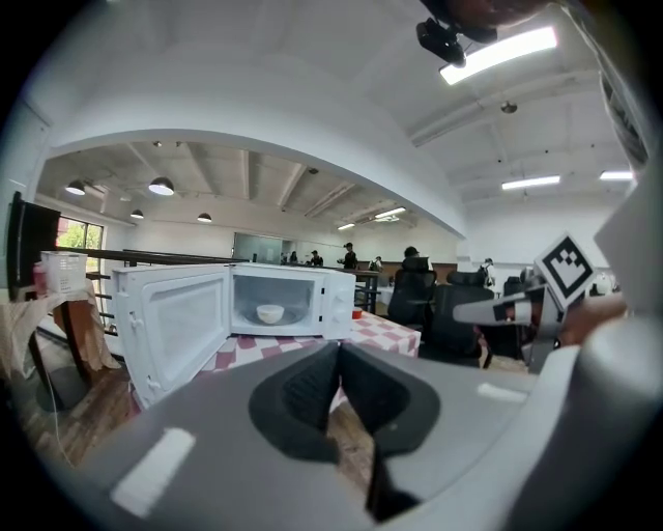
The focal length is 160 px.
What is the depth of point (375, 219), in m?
5.355
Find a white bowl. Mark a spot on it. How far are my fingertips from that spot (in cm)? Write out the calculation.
Where the fingertips would meet: pixel (345, 337), depth ≈ 11.0 cm
White bowl: pixel (270, 313), depth ≈ 51.5 cm
Ahead = object depth − fingertip depth = 51.5 − 11.0 = 40.5 cm
Right of the fingertips ≈ -23.2 cm
Down from the fingertips ≈ 11.7 cm
Distance = √(ahead² + right² + down²) = √(40.5² + (-23.2)² + 11.7²) = 48.1 cm
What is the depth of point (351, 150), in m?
1.681
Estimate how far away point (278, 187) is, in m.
4.967
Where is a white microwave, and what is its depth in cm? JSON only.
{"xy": [338, 298], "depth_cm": 54.3}
